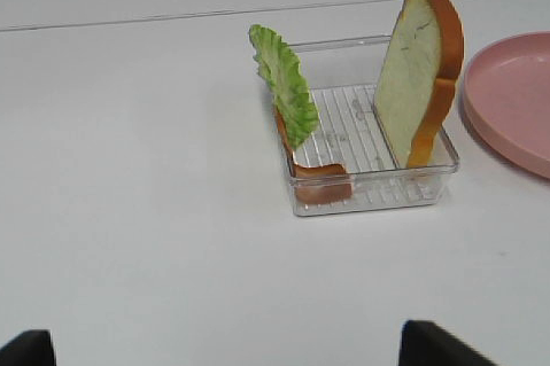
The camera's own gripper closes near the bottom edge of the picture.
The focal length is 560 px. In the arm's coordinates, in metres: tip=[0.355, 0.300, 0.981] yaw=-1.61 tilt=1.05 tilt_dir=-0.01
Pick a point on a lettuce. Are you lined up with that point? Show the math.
Lettuce: at (277, 62)
Where the gripper would land if it went straight down: below the image
Offset right in the image: about 0.043 m
Offset up in the image: about 0.358 m
Image right, in the arm's axes = (cos(yaw), sin(yaw)) = (cos(-1.61), sin(-1.61)) = (-0.039, -0.999)
Image up, in the arm's axes = (-sin(yaw), cos(yaw)) = (0.999, -0.039)
Move = offset right * image right + offset up * image up = 0.043 * (-0.039, -0.999) + 0.358 * (0.999, -0.039) = (0.356, -0.057) m
New position = tip + move = (0.355, 0.300) + (0.356, -0.057) = (0.711, 0.243) m
Length of the move = sqrt(0.356^2 + (-0.057)^2) = 0.361 m
Lined up (within 0.02 m)? 0.361 >= 0.02, so no
